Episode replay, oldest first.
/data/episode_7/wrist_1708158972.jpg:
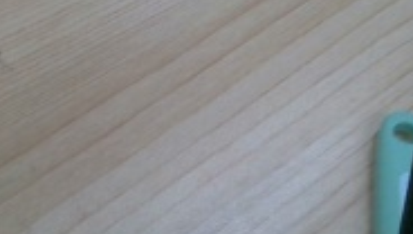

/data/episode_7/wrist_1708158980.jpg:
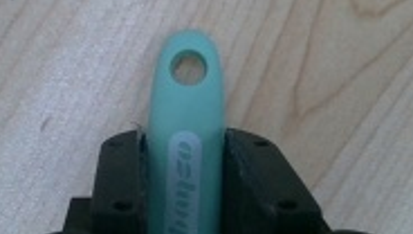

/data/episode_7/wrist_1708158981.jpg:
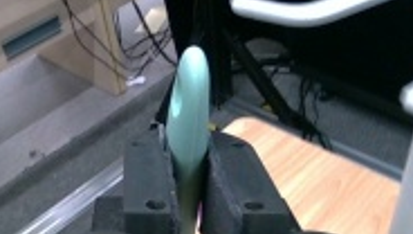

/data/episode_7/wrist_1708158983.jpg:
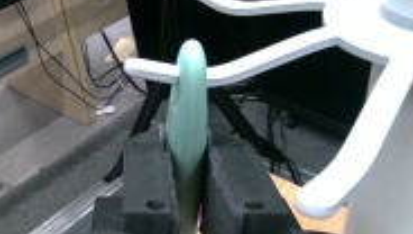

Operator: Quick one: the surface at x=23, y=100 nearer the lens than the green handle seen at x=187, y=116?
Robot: nope
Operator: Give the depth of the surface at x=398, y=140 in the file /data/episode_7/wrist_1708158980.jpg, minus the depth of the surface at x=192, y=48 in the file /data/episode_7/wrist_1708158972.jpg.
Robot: -52 millimeters
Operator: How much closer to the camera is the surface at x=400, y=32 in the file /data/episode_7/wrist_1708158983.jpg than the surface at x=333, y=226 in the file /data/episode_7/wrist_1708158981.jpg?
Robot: 483 millimeters
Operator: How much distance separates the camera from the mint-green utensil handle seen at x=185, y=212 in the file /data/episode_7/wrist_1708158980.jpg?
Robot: 91 millimeters
